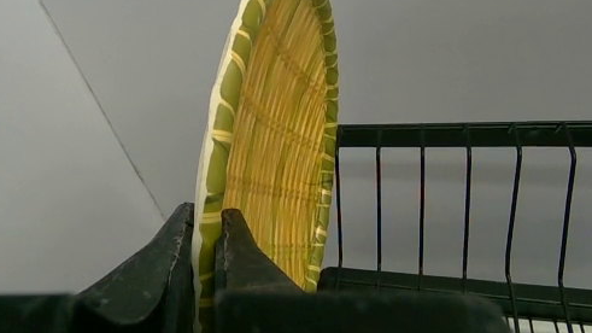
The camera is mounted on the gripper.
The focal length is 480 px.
Does the hand's line of travel pass the round woven plate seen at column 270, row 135 at a distance of 36 mm or less? (yes/no)
=> Yes
